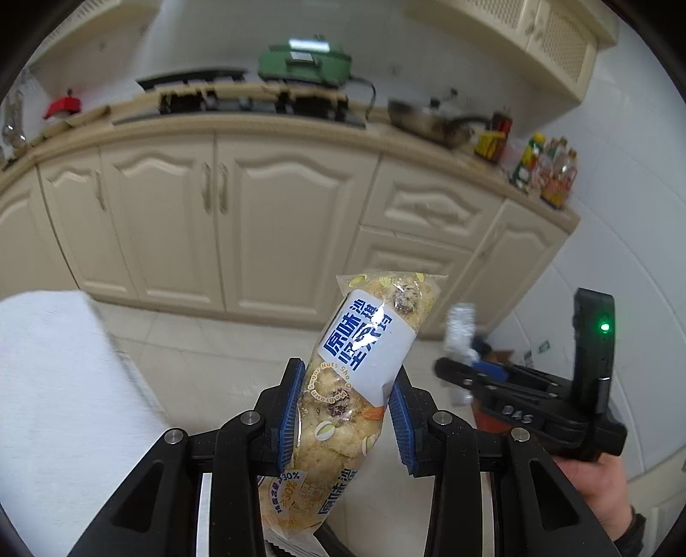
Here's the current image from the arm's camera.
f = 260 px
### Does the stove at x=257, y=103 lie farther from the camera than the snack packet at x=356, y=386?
Yes

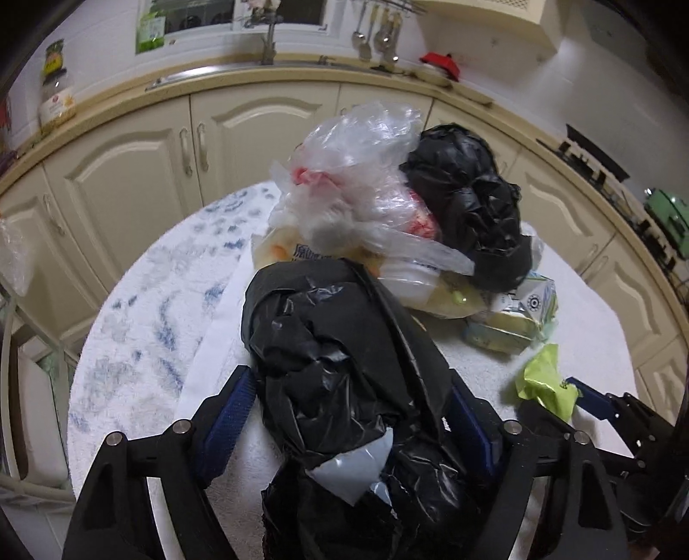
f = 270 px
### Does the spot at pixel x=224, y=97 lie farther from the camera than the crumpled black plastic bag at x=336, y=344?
Yes

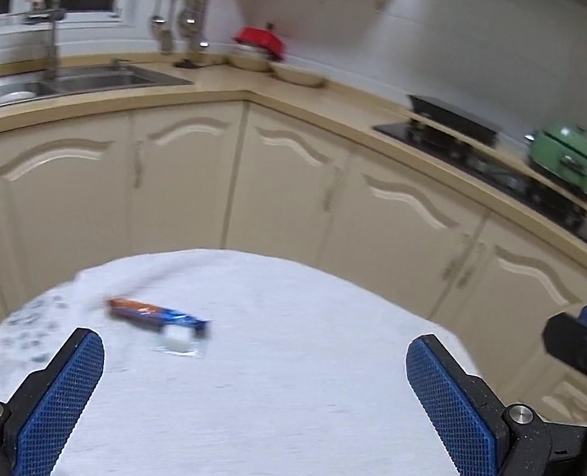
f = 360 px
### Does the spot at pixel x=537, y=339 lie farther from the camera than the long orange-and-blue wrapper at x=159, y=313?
Yes

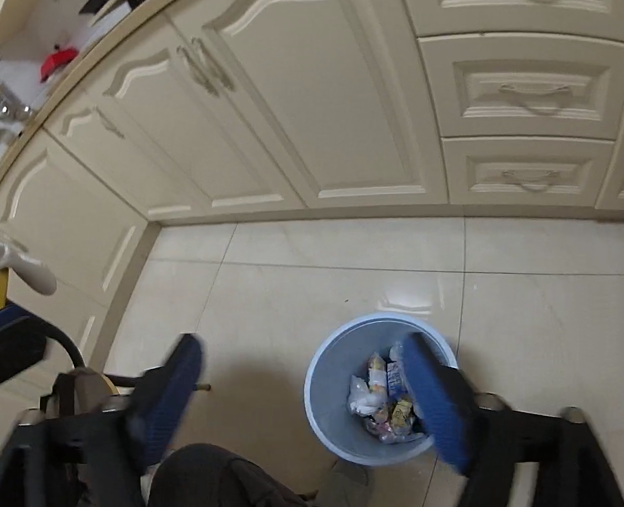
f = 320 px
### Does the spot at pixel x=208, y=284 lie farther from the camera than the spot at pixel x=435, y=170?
Yes

